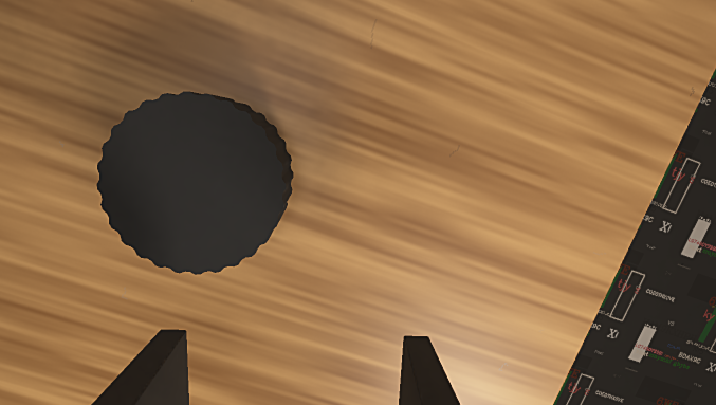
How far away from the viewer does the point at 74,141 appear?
14.6 centimetres

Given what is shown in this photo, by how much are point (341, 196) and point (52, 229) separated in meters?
0.11

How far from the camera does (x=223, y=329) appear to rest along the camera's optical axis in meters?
0.16

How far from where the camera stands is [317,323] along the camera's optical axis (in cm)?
16.5

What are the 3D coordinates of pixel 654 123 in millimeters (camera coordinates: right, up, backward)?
(112, 30, -158)

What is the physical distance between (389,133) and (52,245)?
132 mm

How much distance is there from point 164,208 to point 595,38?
16.0 cm

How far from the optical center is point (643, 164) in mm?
161

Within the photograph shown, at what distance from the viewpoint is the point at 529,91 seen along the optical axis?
15.3 centimetres

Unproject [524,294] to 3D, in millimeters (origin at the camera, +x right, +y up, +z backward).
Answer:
(66, -37, -168)

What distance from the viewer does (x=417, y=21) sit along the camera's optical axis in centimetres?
14.5

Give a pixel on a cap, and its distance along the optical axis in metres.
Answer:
(195, 181), 0.125 metres

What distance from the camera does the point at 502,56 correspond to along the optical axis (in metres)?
0.15

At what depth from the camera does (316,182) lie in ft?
0.51

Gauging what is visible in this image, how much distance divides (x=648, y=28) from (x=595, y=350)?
46.90 inches
